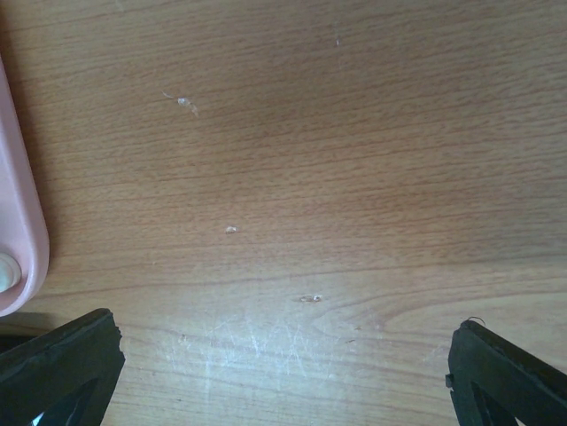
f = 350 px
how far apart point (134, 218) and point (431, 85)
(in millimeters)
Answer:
115 mm
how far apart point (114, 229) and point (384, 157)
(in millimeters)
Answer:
106 mm
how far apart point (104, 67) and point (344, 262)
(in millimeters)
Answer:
109 mm
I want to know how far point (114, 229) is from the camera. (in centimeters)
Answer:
13.8 cm
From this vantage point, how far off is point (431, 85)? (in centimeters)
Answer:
10.3 cm
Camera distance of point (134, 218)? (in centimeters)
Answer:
13.5 cm
